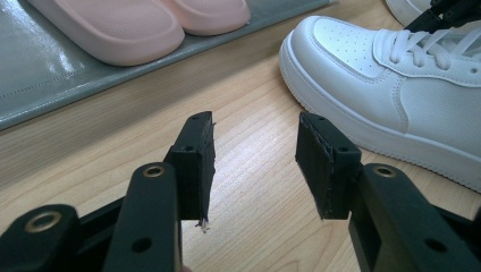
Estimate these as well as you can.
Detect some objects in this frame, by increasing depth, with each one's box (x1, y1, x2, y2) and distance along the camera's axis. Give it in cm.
1. white sneaker: [280, 16, 481, 193]; 19.4 cm
2. pink slipper: [28, 0, 185, 66]; 19.9 cm
3. gray mat: [0, 0, 330, 130]; 20.2 cm

